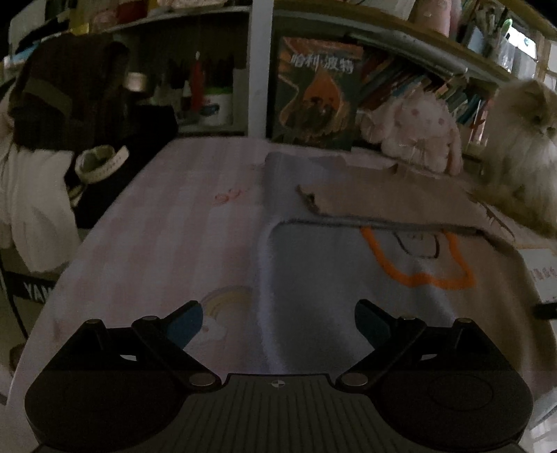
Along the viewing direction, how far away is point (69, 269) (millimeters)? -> Approximately 213 mm.
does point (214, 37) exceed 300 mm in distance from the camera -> Yes.
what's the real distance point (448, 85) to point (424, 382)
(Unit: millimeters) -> Approximately 771 mm.
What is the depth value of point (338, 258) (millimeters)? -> Approximately 252 mm.
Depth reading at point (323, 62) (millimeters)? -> Approximately 417 mm.
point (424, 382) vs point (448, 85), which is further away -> Point (448, 85).
